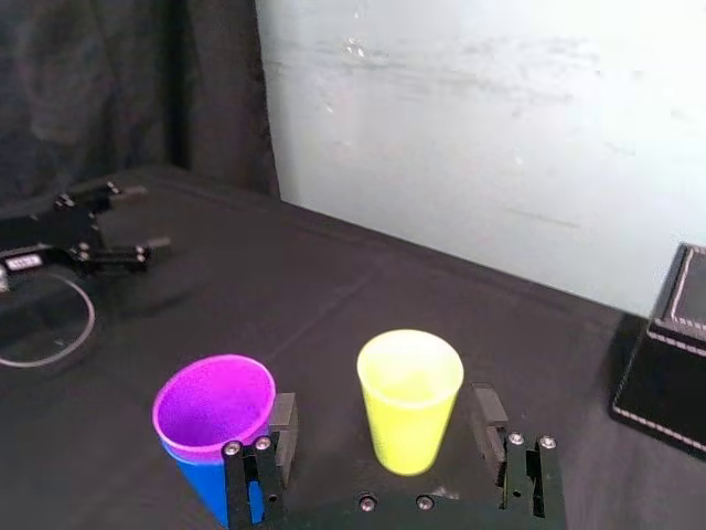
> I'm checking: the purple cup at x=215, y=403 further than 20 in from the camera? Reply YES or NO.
NO.
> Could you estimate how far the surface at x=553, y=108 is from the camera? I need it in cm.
62.3 cm.
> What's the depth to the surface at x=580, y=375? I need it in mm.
361 mm.
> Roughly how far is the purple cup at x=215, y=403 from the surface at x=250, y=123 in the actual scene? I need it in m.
0.738 m.
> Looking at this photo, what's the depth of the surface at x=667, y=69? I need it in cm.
52.3 cm.
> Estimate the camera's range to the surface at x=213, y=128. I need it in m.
0.906 m.
